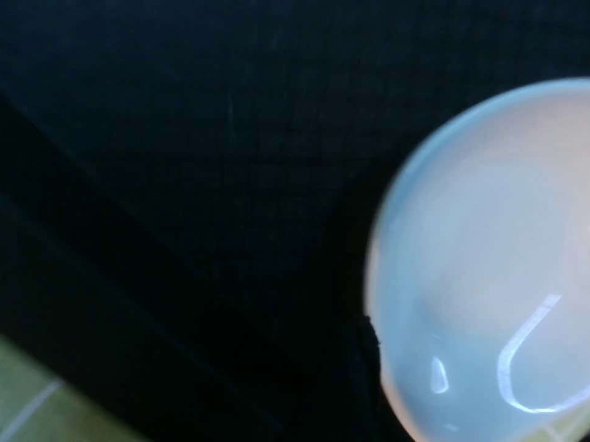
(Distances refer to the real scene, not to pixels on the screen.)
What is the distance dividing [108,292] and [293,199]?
0.213 ft

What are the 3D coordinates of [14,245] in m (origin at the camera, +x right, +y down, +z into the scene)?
(-0.068, 0.006, 0.137)

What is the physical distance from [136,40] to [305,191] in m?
0.068

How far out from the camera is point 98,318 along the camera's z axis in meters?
0.148

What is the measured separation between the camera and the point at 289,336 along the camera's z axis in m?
0.195

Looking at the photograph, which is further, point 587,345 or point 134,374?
point 587,345

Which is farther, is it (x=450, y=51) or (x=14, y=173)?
(x=450, y=51)

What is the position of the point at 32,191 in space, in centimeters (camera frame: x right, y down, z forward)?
(-6.5, -0.7, 14.1)

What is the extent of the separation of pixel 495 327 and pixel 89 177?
0.508 ft

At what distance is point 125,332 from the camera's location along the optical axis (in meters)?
0.152

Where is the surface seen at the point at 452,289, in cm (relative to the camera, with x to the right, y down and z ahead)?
(5.8, 2.5, 20.3)

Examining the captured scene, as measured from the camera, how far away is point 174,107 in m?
0.162

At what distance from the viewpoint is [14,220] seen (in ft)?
0.442

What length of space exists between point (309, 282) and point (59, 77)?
0.326 ft

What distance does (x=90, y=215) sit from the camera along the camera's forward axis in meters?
0.153

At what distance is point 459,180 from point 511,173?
2.1 cm

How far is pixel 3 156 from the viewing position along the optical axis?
139mm

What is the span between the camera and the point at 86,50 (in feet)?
0.494

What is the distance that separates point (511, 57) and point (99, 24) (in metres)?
0.137

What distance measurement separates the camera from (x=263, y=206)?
0.584 ft
